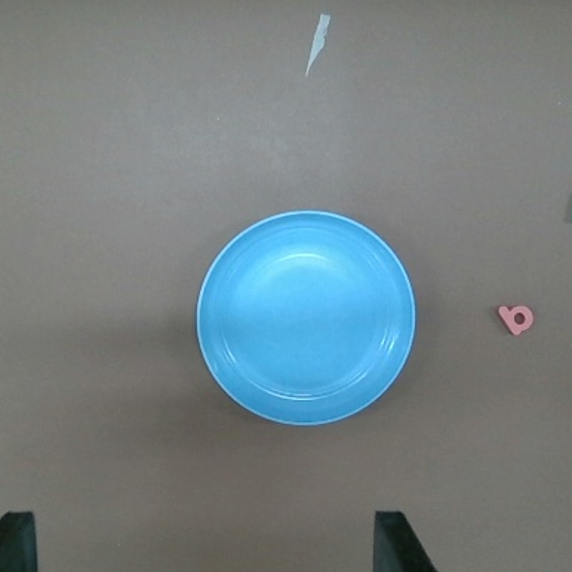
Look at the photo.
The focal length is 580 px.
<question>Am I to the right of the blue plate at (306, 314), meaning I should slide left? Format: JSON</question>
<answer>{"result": false}</answer>
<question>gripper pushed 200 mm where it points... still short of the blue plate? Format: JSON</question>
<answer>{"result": true}</answer>
